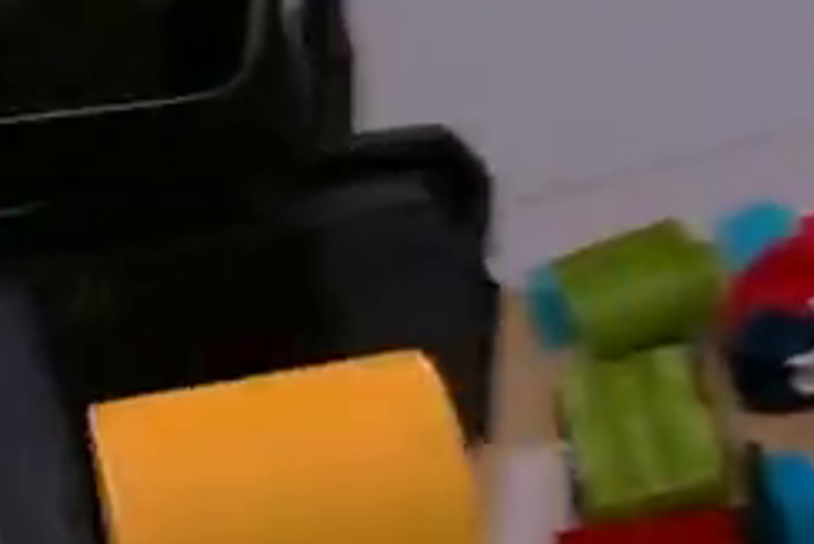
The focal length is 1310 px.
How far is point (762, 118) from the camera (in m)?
0.753
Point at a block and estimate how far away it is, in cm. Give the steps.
Location: (648, 452)
Edges: (569, 443), (714, 420)
Apparent size = sqrt((714 - 569)^2 + (443 - 420)^2) = 147 px
Real size ≈ 5.7 cm
Distance from the camera = focal length * real size / apparent size = 1310 * 5.7 / 147 = 50.8 cm
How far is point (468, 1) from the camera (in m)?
0.758
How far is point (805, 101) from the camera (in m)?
0.742
